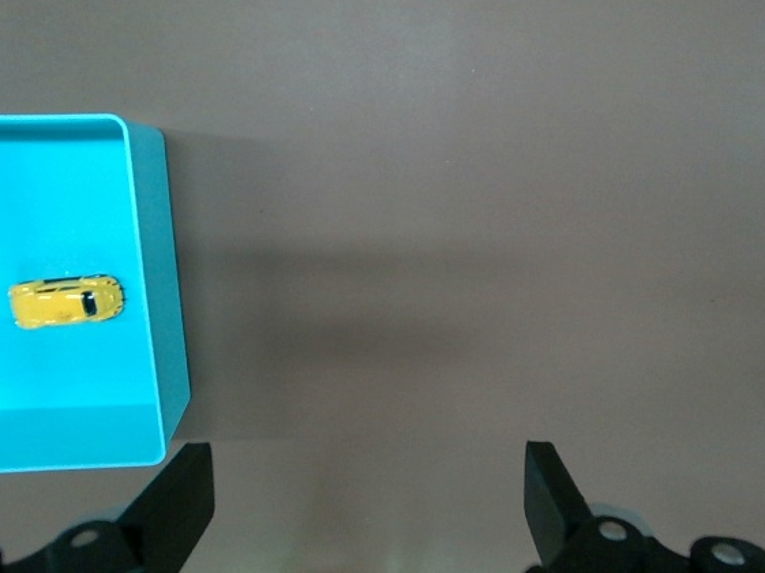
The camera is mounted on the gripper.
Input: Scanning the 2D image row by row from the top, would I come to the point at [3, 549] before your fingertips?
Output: No.
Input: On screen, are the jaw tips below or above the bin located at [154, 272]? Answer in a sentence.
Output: The jaw tips appear below the bin located at [154, 272] in the shot.
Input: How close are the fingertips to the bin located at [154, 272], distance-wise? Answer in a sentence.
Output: I estimate 38.4 centimetres.
